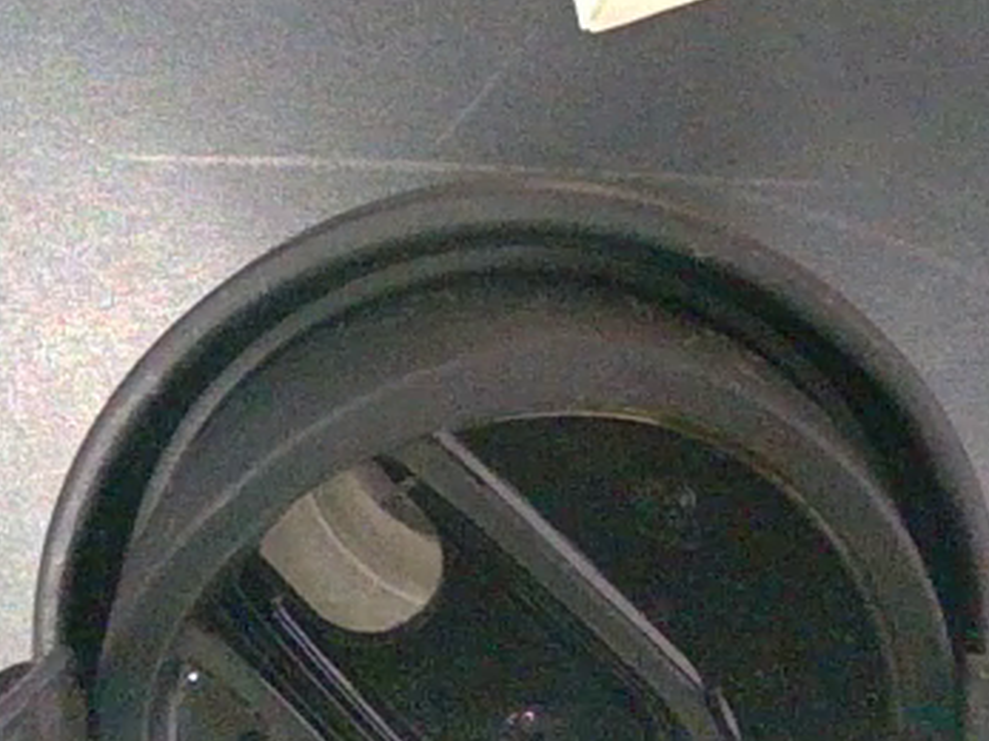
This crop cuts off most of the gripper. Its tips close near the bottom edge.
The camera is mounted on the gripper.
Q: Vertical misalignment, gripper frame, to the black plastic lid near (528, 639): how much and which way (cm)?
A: up by 0.7 centimetres
